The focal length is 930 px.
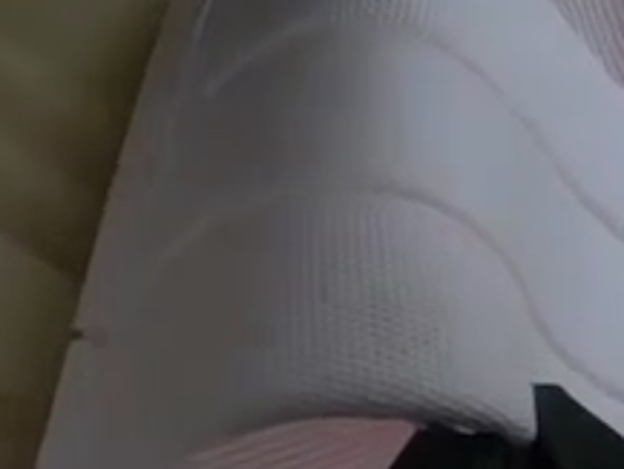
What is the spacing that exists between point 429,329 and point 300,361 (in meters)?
0.014

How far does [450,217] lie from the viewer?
105 millimetres

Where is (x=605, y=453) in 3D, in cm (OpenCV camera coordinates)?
(2.7, 2.0, 8.2)

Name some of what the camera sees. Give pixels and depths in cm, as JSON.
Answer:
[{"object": "ribbed strap", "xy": [389, 243], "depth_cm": 9.9}]

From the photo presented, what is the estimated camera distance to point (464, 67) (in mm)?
118

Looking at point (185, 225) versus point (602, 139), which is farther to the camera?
point (602, 139)

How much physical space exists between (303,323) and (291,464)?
0.121 feet

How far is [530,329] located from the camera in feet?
0.369

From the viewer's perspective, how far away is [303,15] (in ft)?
0.379

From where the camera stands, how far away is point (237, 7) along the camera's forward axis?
0.393 ft

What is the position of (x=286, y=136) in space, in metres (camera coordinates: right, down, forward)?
(-0.003, -0.011, 0.107)

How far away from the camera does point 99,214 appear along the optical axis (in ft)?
0.503

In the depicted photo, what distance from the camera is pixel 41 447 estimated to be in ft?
0.462

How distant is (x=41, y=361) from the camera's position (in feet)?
0.481

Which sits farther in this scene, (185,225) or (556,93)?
(556,93)

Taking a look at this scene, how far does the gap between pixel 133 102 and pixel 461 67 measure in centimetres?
6.2

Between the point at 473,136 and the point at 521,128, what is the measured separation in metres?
0.014

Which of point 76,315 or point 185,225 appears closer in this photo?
point 185,225
